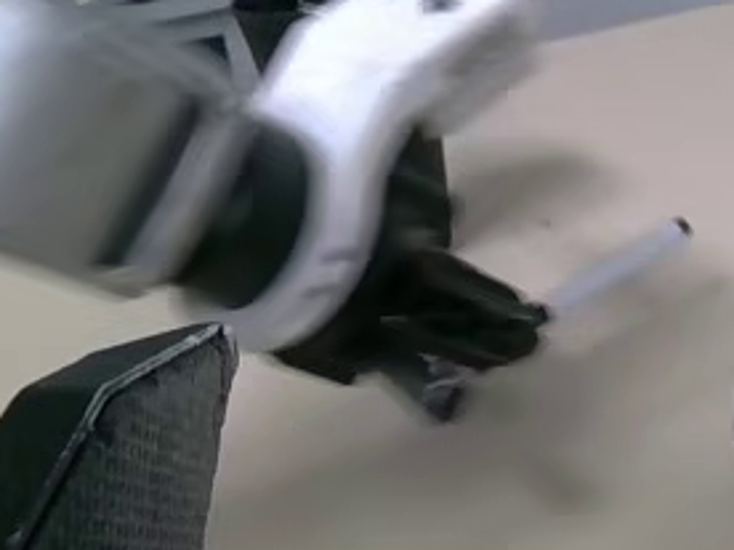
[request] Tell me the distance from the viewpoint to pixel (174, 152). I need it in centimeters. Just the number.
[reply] 22.4
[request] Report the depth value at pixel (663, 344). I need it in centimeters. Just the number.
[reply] 33.2
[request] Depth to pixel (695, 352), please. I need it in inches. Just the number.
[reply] 12.7
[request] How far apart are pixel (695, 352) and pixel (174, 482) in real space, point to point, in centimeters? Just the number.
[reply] 26.6
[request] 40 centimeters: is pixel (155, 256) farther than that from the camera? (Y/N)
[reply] N
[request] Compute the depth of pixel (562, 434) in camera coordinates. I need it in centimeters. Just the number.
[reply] 30.0
